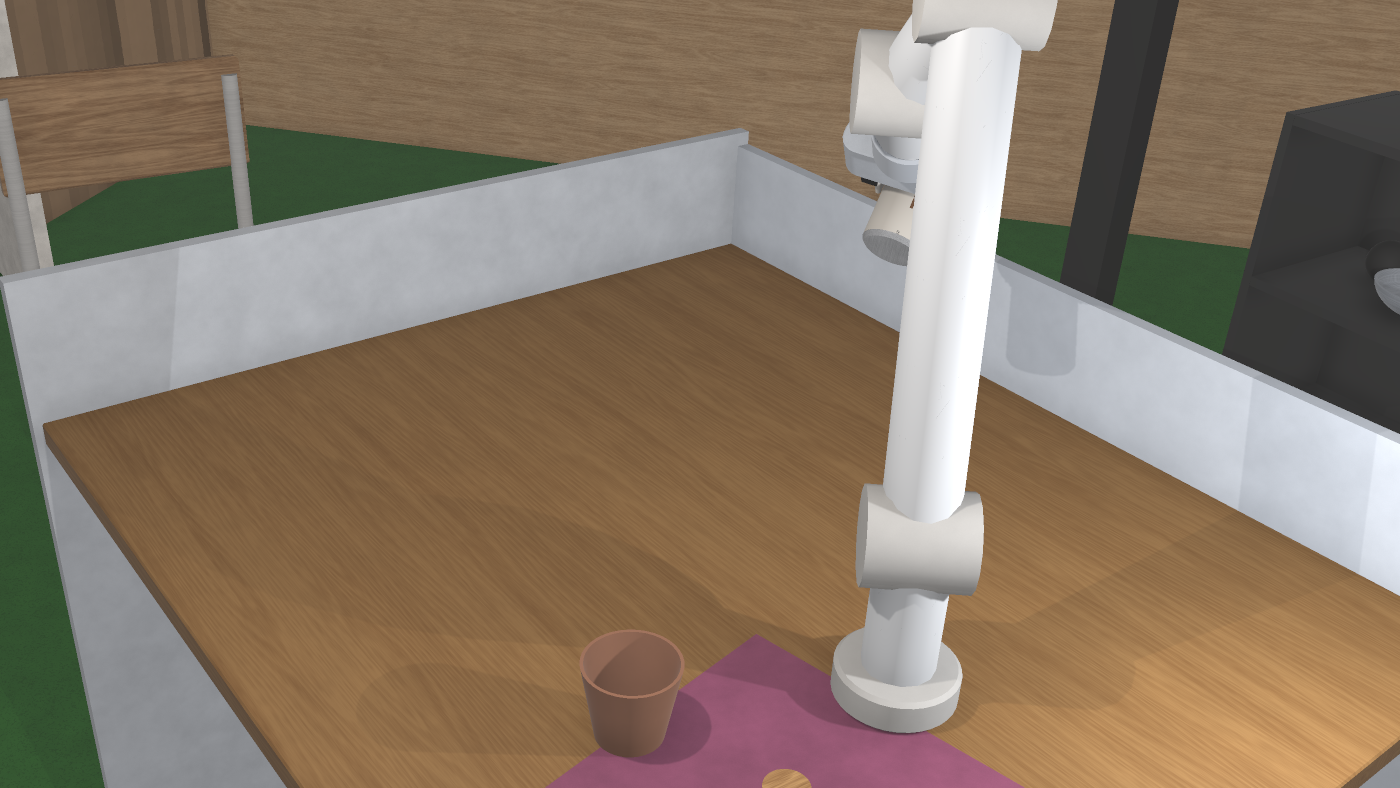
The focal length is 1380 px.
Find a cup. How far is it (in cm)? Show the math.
Pixel: (631, 675)
Edge pixels: (624, 630), (650, 752)
Size in pixels = √((650 − 624)² + (752 − 630)²) = 125 px
Actual size ≈ 10.6 cm
Depth = focal length × actual size ÷ size in pixels = 1380 × 10.6 ÷ 125 = 117.0 cm
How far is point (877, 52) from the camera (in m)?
1.149
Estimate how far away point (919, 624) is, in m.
1.183
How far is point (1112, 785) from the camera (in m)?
1.173
